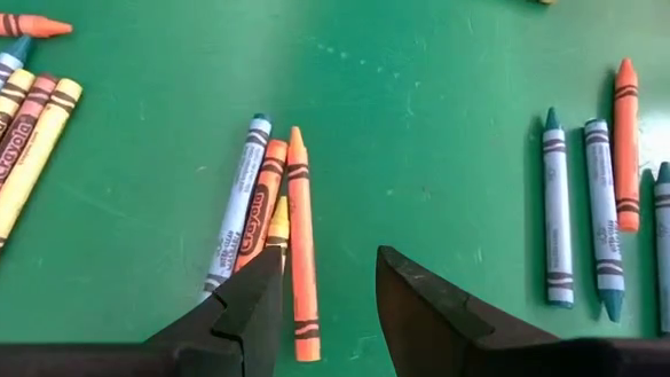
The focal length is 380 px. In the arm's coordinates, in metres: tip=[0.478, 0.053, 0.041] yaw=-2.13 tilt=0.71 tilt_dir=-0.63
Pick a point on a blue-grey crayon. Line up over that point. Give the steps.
Blue-grey crayon: pixel (237, 206)
Spot straight below the gripper: (322, 284)
Offset right in the picture ~ -0.034 m
Offset up in the picture ~ 0.027 m
Picture right, in the arm's axes = (cos(yaw), sin(yaw)) = (cos(-2.13), sin(-2.13)) = (-0.531, -0.848)
Picture up, in the arm's axes = (-sin(yaw), cos(yaw)) = (0.848, -0.531)
Move = offset right * picture right + offset up * picture up = -0.034 * (-0.531, -0.848) + 0.027 * (0.848, -0.531) = (0.041, 0.014) m
Goal = tip + move = (0.478, 0.053) + (0.041, 0.014) = (0.519, 0.067) m
Distance to move = sqrt(0.041**2 + 0.014**2) = 0.043 m
Lined up before moving (within 0.02 m)? 0.043 >= 0.02, so no
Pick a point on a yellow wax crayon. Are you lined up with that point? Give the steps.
Yellow wax crayon: pixel (28, 188)
Spot straight below the gripper: (322, 284)
Offset right in the picture ~ -0.114 m
Offset up in the picture ~ 0.033 m
Picture right, in the arm's axes = (cos(yaw), sin(yaw)) = (cos(-2.13), sin(-2.13)) = (-0.531, -0.848)
Picture up, in the arm's axes = (-sin(yaw), cos(yaw)) = (0.848, -0.531)
Move = offset right * picture right + offset up * picture up = -0.114 * (-0.531, -0.848) + 0.033 * (0.848, -0.531) = (0.089, 0.079) m
Goal = tip + move = (0.478, 0.053) + (0.089, 0.079) = (0.567, 0.132) m
Distance to move = sqrt(0.089**2 + 0.079**2) = 0.119 m
Lined up (within 0.02 m)? 0.119 >= 0.02, so no
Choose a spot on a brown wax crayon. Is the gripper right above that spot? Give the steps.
Brown wax crayon: pixel (1, 170)
Spot straight below the gripper: (322, 284)
Offset right in the picture ~ -0.122 m
Offset up in the picture ~ 0.038 m
Picture right, in the arm's axes = (cos(yaw), sin(yaw)) = (cos(-2.13), sin(-2.13)) = (-0.531, -0.848)
Picture up, in the arm's axes = (-sin(yaw), cos(yaw)) = (0.848, -0.531)
Move = offset right * picture right + offset up * picture up = -0.122 * (-0.531, -0.848) + 0.038 * (0.848, -0.531) = (0.097, 0.083) m
Goal = tip + move = (0.478, 0.053) + (0.097, 0.083) = (0.575, 0.136) m
Distance to move = sqrt(0.097**2 + 0.083**2) = 0.128 m
Lined up (within 0.02 m)? 0.128 >= 0.02, so no
